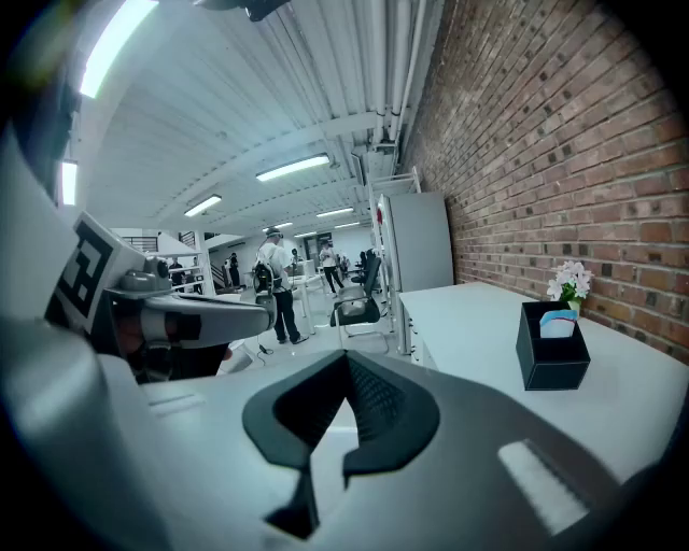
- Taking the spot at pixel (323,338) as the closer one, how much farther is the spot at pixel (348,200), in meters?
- The spot at pixel (348,200) is 1.72 meters farther back.
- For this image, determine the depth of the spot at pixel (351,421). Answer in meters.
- Close to 0.91 meters.
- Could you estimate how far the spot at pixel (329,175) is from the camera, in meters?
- Depth: 3.14 meters.
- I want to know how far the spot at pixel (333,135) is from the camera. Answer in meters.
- Somewhere near 1.70 meters.
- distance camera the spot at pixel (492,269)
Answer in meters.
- It's roughly 0.80 meters from the lens.
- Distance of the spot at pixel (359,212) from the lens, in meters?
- Maybe 3.87 meters.
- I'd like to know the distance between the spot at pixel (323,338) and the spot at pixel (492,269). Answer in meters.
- Best guess: 1.98 meters.
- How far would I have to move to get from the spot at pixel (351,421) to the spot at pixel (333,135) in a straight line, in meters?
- Best guess: 2.92 meters.
